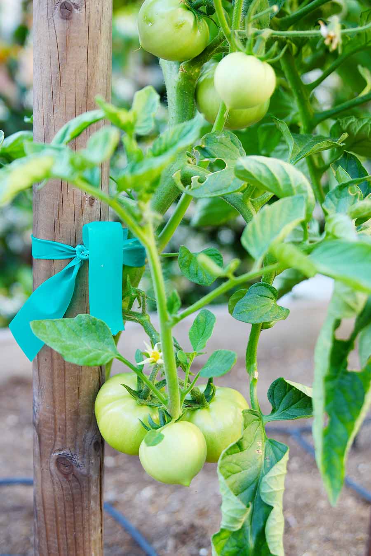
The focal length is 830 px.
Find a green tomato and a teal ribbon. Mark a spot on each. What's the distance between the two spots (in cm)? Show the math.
Green tomato: at (122, 414), depth ≈ 60.2 cm
Teal ribbon: at (63, 283), depth ≈ 63.4 cm
Offset across the image ≈ 10.6 cm
Depth offset = 63.4 - 60.2 = 3.2 cm
Straight-line distance = sqrt(offset across the image^2 + depth offset^2) = sqrt(10.6^2 + 3.2^2) = 11.1 cm
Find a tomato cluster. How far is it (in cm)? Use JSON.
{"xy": [176, 435], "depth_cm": 55.5}
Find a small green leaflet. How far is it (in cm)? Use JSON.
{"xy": [78, 339], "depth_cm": 57.0}
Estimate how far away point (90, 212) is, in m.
0.65
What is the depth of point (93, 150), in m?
0.46
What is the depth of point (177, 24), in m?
0.60
